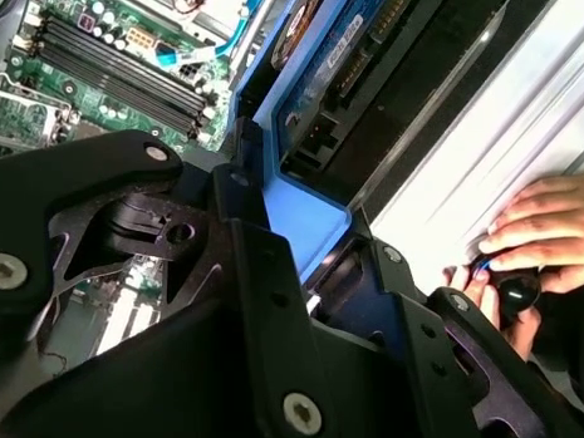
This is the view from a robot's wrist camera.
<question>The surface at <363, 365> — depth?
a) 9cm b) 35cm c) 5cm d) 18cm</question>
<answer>a</answer>
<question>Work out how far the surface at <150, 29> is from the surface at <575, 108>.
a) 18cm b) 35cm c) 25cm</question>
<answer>b</answer>
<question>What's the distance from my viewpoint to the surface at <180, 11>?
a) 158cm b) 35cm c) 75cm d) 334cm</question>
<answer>b</answer>
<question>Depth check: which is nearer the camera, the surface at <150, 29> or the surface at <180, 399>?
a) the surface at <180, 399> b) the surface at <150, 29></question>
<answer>a</answer>
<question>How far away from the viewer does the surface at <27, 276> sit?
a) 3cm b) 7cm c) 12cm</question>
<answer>b</answer>
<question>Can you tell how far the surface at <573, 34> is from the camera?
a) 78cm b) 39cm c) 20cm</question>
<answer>b</answer>
